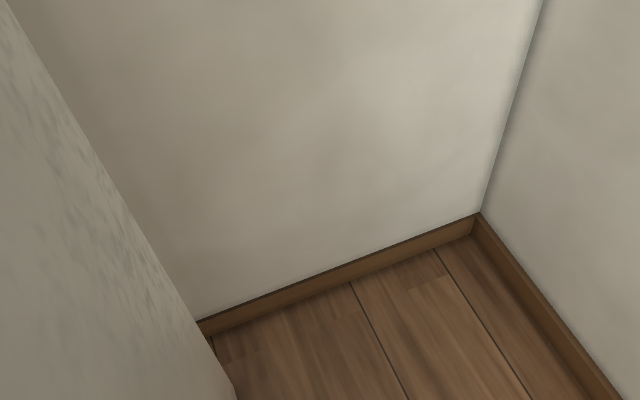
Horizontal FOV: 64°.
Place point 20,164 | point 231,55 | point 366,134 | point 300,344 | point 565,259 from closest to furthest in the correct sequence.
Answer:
point 20,164 → point 231,55 → point 366,134 → point 565,259 → point 300,344

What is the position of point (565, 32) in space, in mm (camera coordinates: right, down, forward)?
(460, -314, 964)

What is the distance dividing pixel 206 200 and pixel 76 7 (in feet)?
1.486

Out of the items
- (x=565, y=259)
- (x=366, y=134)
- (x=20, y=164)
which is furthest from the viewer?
(x=565, y=259)

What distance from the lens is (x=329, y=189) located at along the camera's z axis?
1168mm

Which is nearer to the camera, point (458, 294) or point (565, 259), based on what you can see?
point (565, 259)

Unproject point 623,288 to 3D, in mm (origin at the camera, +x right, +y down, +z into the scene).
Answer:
(620, 181, 1051)

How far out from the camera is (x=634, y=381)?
1117 millimetres

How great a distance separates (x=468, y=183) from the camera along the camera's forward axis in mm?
1383

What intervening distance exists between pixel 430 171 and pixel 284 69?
53.9 centimetres

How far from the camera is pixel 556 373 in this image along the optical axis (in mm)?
1309

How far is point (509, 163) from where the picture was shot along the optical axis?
4.228 ft

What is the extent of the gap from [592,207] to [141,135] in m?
0.889

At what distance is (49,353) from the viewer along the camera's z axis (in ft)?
0.994

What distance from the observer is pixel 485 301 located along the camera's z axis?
144.3cm

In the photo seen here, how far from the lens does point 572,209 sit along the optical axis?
3.669 feet

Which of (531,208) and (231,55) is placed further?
(531,208)

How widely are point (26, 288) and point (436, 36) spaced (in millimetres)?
836

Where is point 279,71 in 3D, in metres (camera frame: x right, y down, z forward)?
(-0.069, -0.219, 0.875)

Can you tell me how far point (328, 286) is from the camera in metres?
1.484

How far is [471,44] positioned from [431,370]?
0.815 metres

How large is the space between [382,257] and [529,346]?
17.74 inches

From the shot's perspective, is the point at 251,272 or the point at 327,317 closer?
the point at 251,272
